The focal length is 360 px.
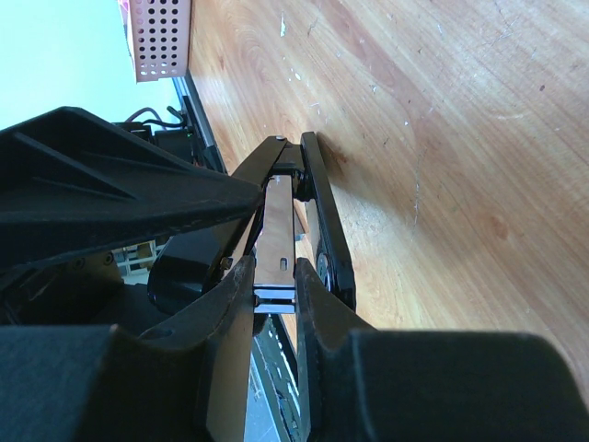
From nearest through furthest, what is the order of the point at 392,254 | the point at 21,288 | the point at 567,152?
1. the point at 567,152
2. the point at 21,288
3. the point at 392,254

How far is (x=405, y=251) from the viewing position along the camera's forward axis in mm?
184

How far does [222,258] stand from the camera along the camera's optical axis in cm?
13.9

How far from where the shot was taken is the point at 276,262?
0.148 metres

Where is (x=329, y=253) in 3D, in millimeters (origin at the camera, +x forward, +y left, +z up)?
(148, -16, -14)

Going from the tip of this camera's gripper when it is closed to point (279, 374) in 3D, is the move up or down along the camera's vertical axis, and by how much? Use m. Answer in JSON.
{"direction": "down", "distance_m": 0.159}

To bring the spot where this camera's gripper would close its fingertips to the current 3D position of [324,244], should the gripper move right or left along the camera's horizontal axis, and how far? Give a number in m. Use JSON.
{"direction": "right", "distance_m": 0.020}

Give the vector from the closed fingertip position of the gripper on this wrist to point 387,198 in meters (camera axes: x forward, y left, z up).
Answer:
(0.040, -0.057, 0.030)

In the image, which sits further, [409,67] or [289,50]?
[289,50]

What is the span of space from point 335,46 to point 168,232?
15.8 centimetres

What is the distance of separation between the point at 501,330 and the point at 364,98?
12.8cm

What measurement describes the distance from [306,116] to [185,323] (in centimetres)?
20.2

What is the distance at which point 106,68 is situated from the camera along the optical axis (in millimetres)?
752

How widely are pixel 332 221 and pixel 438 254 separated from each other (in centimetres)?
5.1

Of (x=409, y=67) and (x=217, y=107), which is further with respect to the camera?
(x=217, y=107)

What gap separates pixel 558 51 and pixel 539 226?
55 mm

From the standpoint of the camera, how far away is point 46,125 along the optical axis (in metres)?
0.123

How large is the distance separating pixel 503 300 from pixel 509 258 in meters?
0.018

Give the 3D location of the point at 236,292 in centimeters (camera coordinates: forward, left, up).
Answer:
(10.3, 1.6, -2.1)

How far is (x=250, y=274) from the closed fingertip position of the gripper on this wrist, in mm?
25

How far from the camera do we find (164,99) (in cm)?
86.0

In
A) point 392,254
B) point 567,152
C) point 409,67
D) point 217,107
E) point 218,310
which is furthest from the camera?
point 217,107

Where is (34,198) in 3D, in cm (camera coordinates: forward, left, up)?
(10.7, 7.8, 0.6)

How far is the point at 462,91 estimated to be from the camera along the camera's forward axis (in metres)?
0.138

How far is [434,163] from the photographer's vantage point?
157 mm

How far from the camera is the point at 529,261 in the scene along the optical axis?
12.5 cm

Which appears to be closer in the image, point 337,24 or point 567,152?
point 567,152
